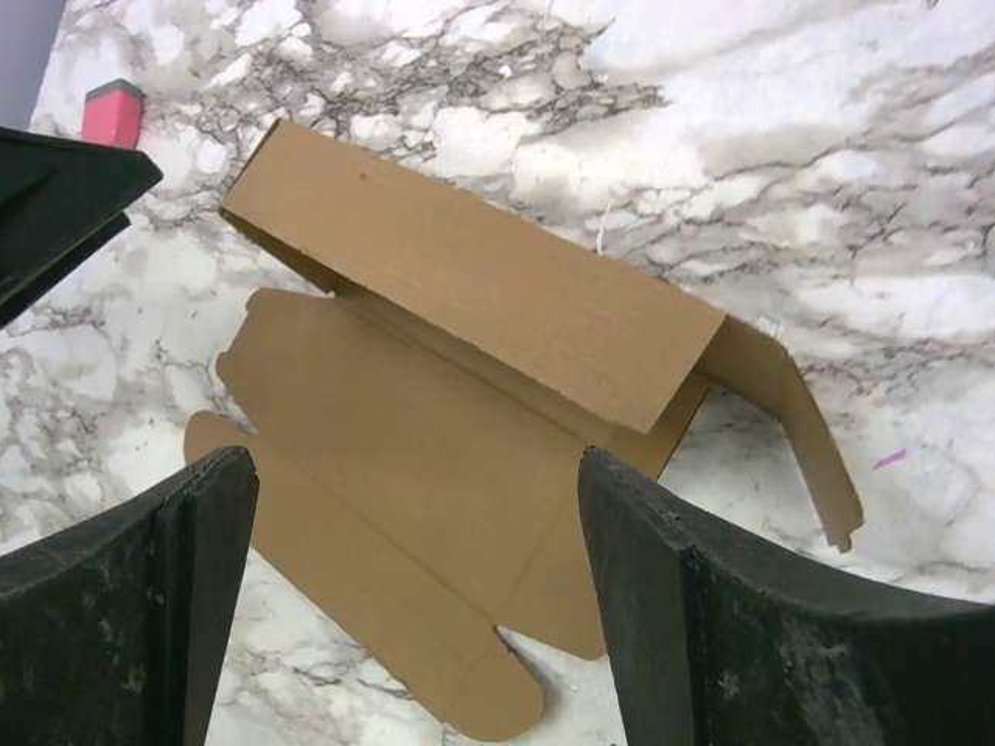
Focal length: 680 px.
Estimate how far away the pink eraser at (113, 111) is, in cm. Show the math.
True span ≈ 4.5 cm
Edge pixels: (84, 107), (141, 116)
Apparent span = √((141 - 84)² + (116 - 107)²) = 58 px
Distance from the camera = focal length · true span / apparent span = 680 · 4.5 / 58 = 52.8 cm
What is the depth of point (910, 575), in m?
0.235
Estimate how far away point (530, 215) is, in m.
0.333
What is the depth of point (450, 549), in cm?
31.8
